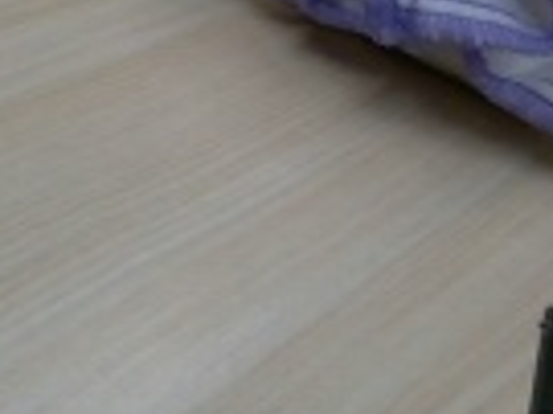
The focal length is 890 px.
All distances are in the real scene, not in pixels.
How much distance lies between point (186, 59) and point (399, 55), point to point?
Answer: Roughly 6.4 cm.
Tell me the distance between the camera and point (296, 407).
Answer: Roughly 16.4 cm.
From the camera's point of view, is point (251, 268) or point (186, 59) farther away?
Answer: Point (186, 59).
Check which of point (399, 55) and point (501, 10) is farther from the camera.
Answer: Point (399, 55).
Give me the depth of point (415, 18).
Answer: Roughly 21.4 cm.
